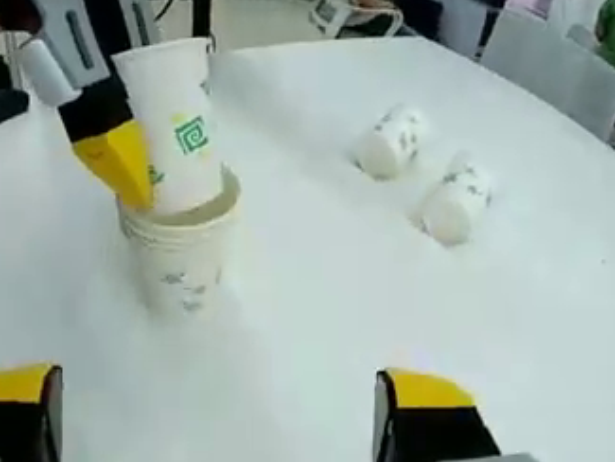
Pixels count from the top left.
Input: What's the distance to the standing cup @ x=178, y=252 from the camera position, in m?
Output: 0.213 m or so.
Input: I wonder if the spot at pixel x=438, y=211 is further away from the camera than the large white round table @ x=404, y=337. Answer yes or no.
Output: yes
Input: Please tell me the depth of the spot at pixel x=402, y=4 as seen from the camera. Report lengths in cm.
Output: Around 369.3 cm.
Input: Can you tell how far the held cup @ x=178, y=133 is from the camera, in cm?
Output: The camera is 18.1 cm from the held cup @ x=178, y=133.
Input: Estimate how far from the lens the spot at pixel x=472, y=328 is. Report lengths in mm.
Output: About 320 mm.
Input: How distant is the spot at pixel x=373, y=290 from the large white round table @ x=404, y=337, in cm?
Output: I get 5.0 cm.
